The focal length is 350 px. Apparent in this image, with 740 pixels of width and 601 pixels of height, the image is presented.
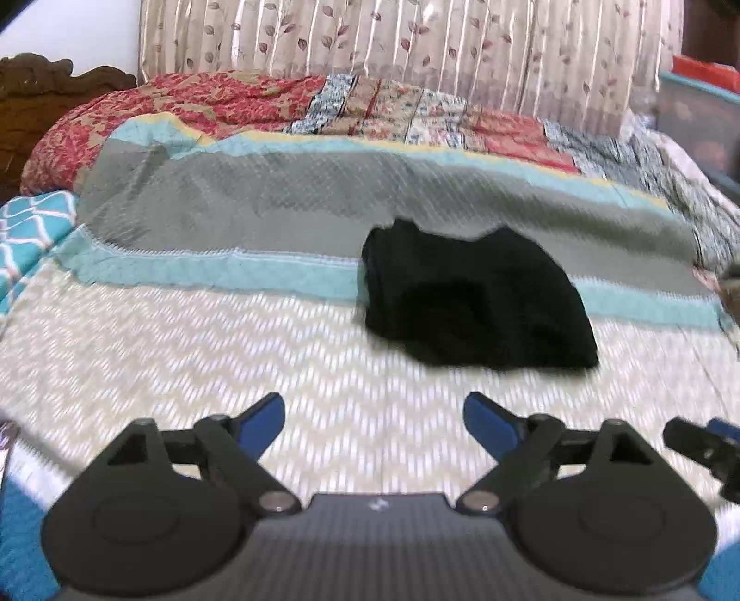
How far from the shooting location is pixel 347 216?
549 mm

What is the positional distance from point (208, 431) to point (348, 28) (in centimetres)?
126.9

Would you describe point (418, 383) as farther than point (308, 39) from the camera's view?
No

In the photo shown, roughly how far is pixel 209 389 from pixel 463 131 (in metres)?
0.818

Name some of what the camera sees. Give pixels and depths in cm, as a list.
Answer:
- grey-and-teal quilt [277,213]: 54.4 cm
- red patchwork quilt [222,101]: 74.6 cm
- leaf-print curtain [416,50]: 92.9 cm
- cream zigzag bedsheet [231,361]: 32.0 cm
- black pants [471,296]: 30.9 cm

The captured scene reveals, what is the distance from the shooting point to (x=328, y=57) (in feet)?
3.039

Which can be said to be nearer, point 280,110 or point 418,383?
point 418,383

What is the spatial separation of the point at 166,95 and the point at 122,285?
0.661m

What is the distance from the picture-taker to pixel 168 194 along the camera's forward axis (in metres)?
0.532

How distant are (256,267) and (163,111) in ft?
2.010

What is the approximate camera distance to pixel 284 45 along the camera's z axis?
2.933ft

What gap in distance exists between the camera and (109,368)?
294 mm

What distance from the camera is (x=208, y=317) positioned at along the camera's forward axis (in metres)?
0.369

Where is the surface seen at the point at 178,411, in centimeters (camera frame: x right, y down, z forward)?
(-18.0, 8.4, 26.6)

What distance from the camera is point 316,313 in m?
0.390

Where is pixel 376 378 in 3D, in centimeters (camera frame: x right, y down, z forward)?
(-0.2, 5.7, 32.4)

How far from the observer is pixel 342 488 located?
237mm

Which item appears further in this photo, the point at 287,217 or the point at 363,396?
the point at 287,217
